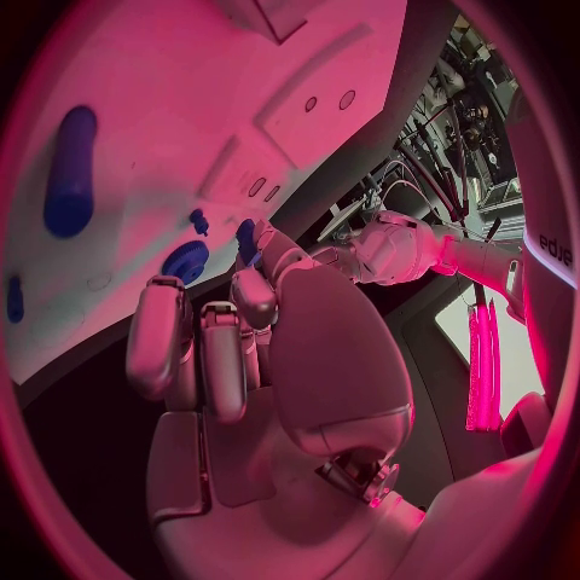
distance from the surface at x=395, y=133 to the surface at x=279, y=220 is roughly 376 millimetres
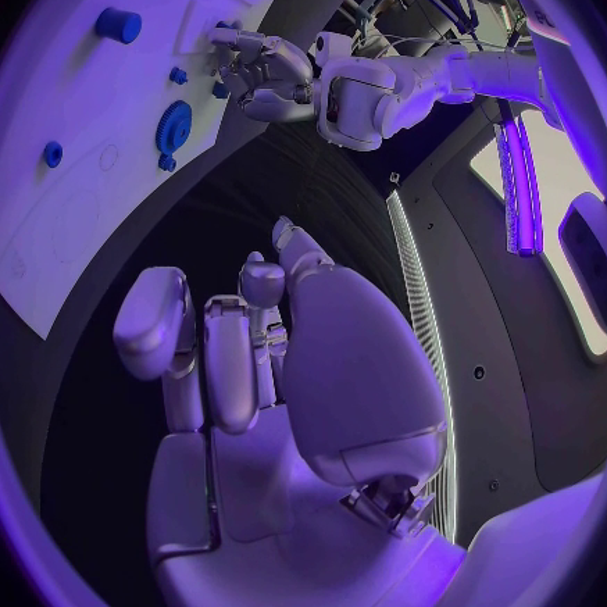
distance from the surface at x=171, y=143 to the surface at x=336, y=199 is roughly 1577 millimetres
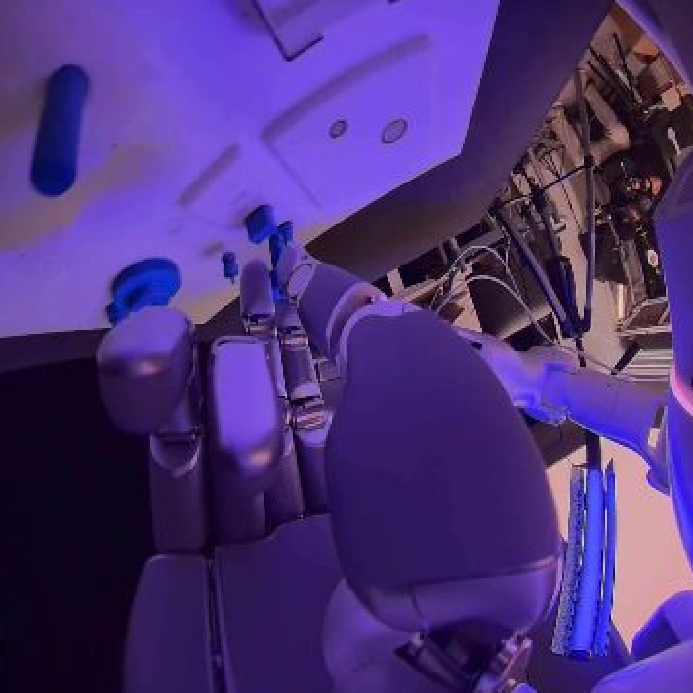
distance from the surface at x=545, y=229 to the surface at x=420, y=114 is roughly 636 millimetres
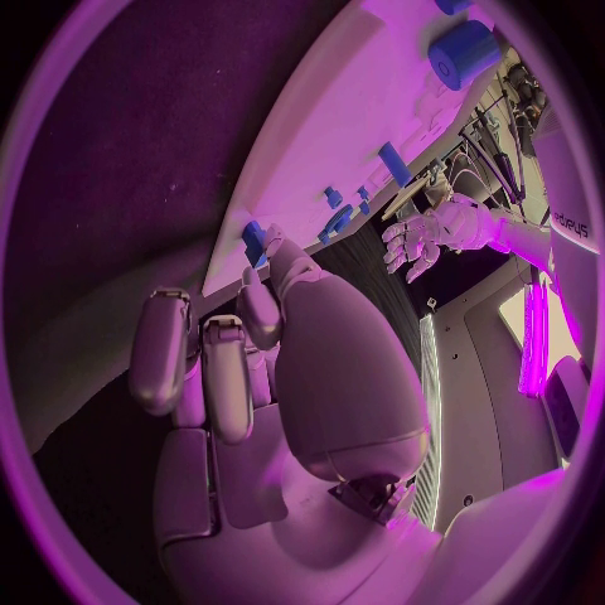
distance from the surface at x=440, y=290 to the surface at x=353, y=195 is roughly 3132 millimetres
